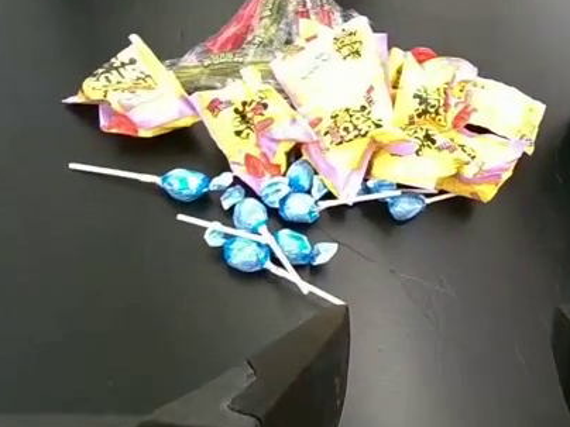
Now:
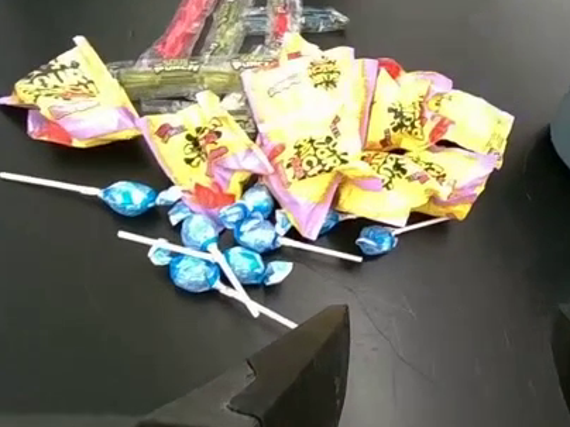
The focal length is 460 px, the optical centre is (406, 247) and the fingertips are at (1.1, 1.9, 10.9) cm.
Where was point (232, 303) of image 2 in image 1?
[282, 282]
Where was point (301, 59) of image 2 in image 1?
[321, 39]
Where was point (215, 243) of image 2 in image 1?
[265, 225]
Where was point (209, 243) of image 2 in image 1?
[259, 225]
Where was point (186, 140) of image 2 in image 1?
[235, 113]
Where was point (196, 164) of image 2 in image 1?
[246, 135]
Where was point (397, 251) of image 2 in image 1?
[432, 231]
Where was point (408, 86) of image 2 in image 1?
[433, 72]
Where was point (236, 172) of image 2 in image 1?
[281, 142]
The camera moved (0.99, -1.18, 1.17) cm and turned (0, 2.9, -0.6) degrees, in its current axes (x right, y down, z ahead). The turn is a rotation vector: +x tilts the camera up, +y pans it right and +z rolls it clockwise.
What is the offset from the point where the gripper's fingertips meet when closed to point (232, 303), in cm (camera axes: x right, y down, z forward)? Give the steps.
Match in image 1: (282, 282)
Lens distortion: small
With the camera's turn undone = (282, 282) rotated by (0, -2.9, 0.6) degrees = (256, 281)
Parallax in x = 256 - 232 = 24 px
Pixels from centre = 256 - 406 = -150 px
Depth = (focal length * move right - pixels from centre * move ahead) / parallax = (460 * 0.99 - (-150) * 1.17) / 24 = (455.4 - (-175.5)) / 24 = 630.9 / 24 = 26.3 cm
Right of the camera = (x - centre x) * depth / focal length = (232 - 406) * 26.3 / 460 = -9.9 cm
Down from the camera = (y - centre y) * depth / focal length = (303 - 247) * 26.3 / 460 = 3.2 cm
Offset = (right, down, depth) - fingertips = (-9.9, 3.2, 26.3) - (1.1, 1.9, 10.9) = (-11.0, 1.3, 15.4) cm
Would the fingertips close on that exact spot? no
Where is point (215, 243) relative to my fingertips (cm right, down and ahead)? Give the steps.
Match in image 1: (265, 225)
Lens distortion: small
With the camera's turn undone = (265, 225) rotated by (0, -2.9, 0.6) degrees = (239, 223)
Parallax in x = 239 - 215 = 24 px
Pixels from centre = 239 - 406 = -167 px
Depth = (focal length * move right - pixels from centre * move ahead) / parallax = (460 * 0.99 - (-167) * 1.17) / 24 = (455.4 - (-195.39)) / 24 = 650.79 / 24 = 27.1 cm
Right of the camera: about -11.4 cm
Down from the camera: about -0.2 cm
Offset = (right, down, depth) - fingertips = (-11.4, -0.2, 27.1) - (1.1, 1.9, 10.9) = (-12.5, -2.1, 16.2) cm
Would the fingertips close on that exact spot? no
